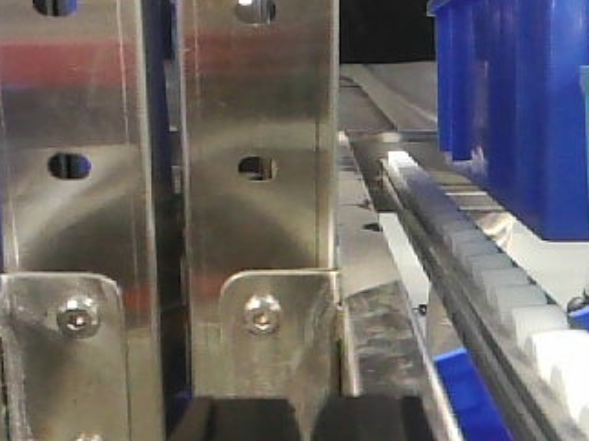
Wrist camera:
### Tell me how far it is between pixel (x=90, y=394) and pixel (x=90, y=228). Give it in centimetres.
5.6 cm

### What depth does the camera see pixel (x=90, y=394) at, in centimetres?
29.4 cm

### the depth at pixel (x=192, y=336), in centimetres?
30.1 cm

